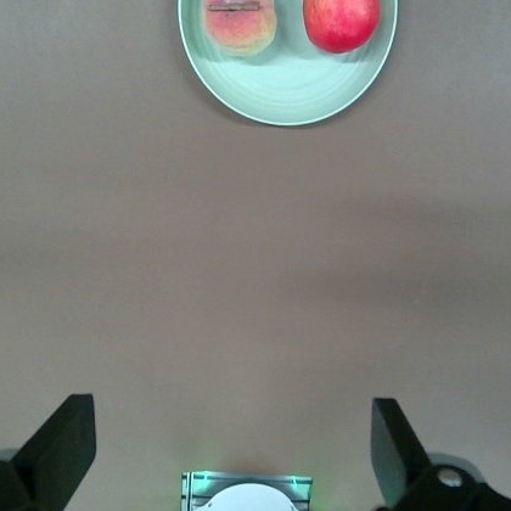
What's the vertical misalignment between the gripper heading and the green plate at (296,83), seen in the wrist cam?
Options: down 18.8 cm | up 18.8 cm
up 18.8 cm
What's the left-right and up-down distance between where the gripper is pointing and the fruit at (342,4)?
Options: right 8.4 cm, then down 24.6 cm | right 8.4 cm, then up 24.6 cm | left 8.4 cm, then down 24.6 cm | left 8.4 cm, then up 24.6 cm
right 8.4 cm, then up 24.6 cm
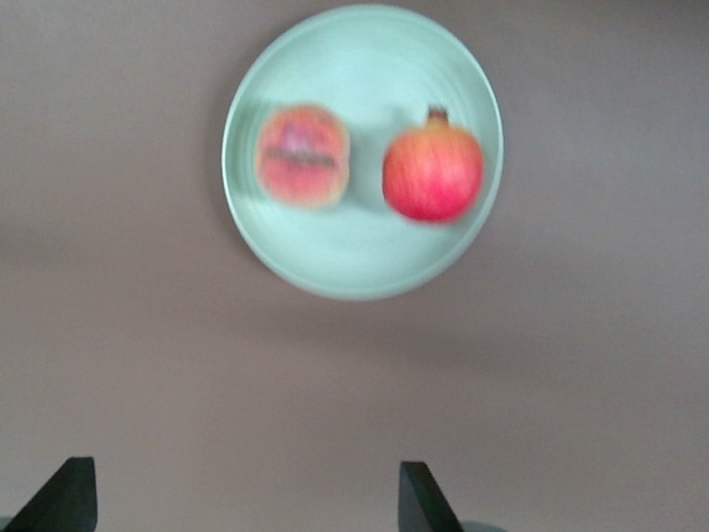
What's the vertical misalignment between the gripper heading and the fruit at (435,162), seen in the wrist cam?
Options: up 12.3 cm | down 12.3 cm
up 12.3 cm
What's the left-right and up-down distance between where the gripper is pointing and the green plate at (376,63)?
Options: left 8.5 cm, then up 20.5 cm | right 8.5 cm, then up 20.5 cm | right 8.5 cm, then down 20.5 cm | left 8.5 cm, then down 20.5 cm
right 8.5 cm, then up 20.5 cm
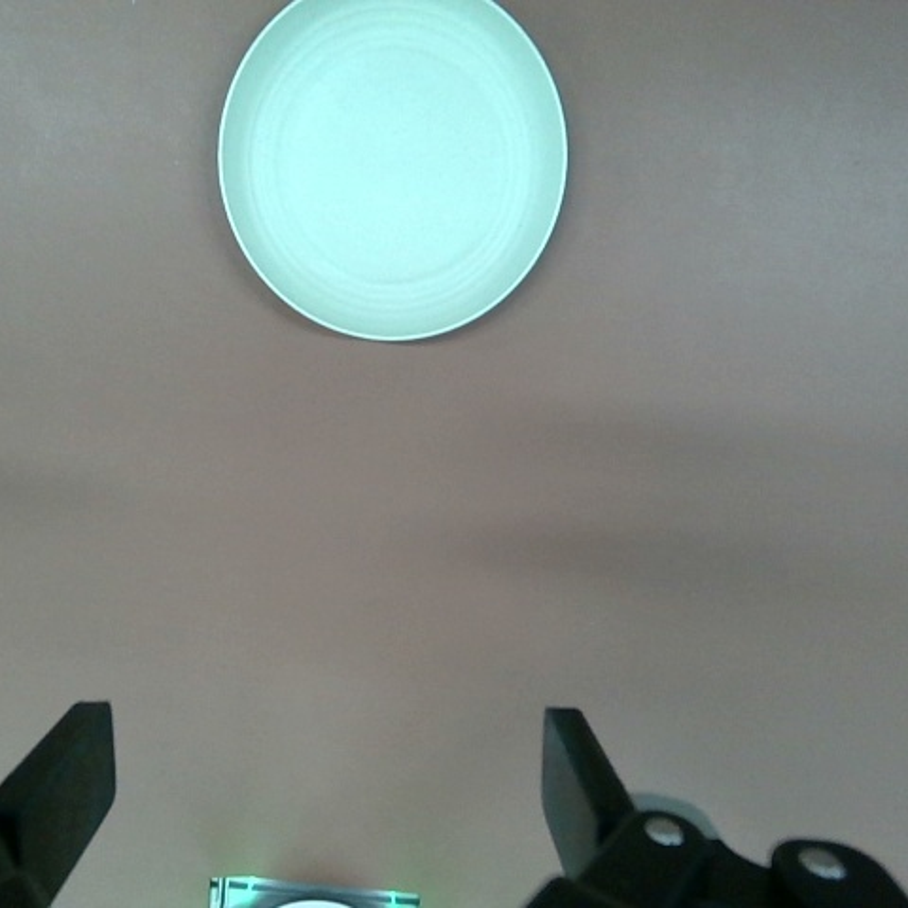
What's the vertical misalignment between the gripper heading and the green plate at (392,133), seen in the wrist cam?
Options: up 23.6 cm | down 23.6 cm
up 23.6 cm
